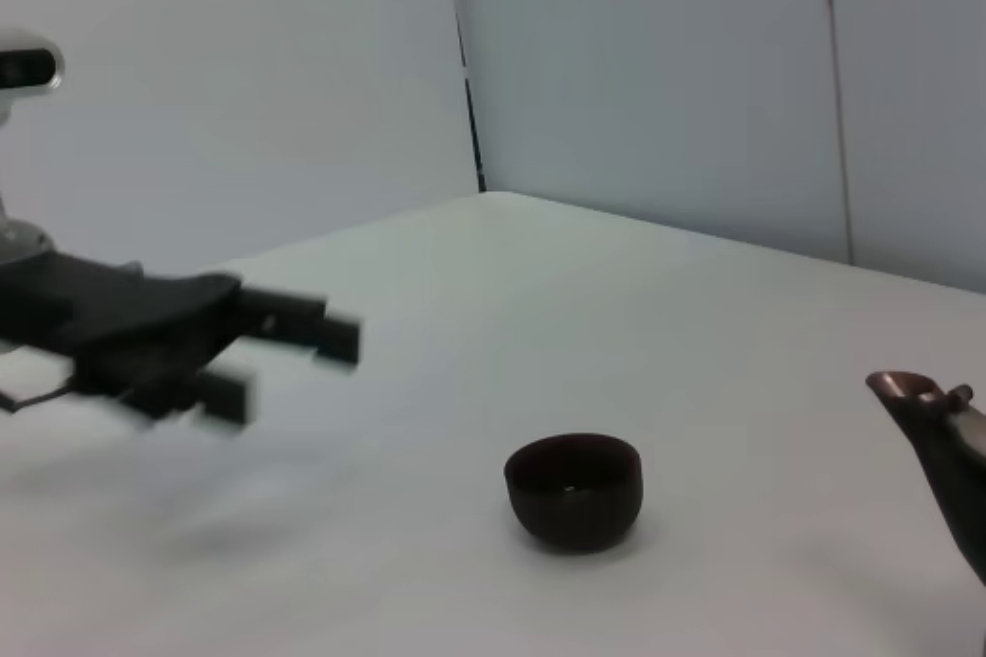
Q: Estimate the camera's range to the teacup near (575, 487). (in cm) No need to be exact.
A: Around 46 centimeters.
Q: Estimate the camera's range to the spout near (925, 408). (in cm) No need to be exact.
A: Around 29 centimeters.
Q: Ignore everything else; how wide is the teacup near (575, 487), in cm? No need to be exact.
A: It measures about 5 centimeters.
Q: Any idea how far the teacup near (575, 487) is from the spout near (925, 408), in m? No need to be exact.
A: I'd say 0.19 meters.
